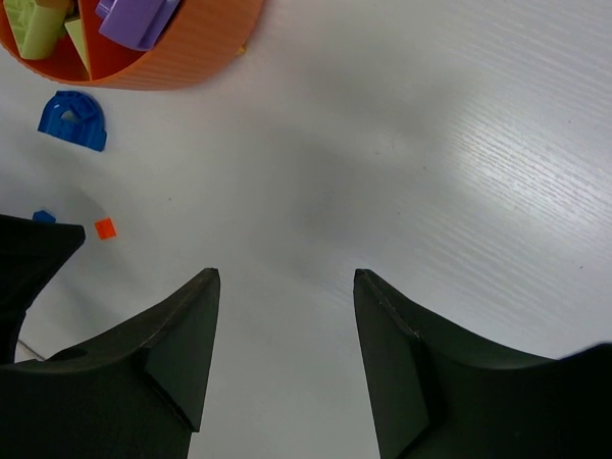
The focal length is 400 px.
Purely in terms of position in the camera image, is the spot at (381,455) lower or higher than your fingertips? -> Lower
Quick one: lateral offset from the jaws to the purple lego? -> Left by 0.057 m
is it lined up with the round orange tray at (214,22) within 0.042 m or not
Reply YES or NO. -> NO
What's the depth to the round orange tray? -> About 0.201 m
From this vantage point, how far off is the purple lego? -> About 0.157 m
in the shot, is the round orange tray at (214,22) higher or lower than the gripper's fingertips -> Higher
